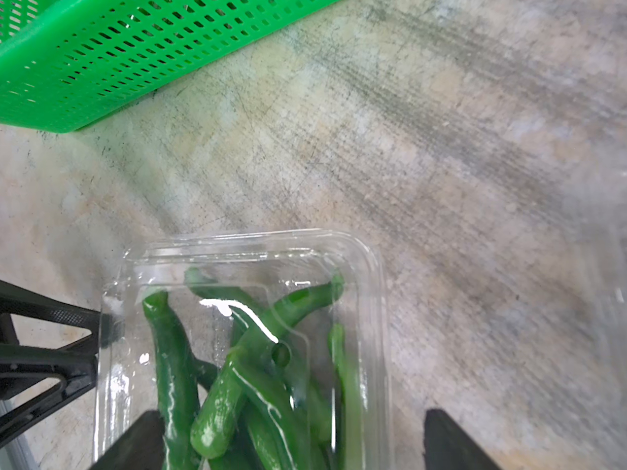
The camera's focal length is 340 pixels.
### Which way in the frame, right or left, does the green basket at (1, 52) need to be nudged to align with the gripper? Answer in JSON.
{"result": "right"}

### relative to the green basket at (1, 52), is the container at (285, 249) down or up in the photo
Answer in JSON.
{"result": "down"}

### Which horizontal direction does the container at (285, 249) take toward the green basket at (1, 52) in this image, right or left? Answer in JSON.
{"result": "left"}

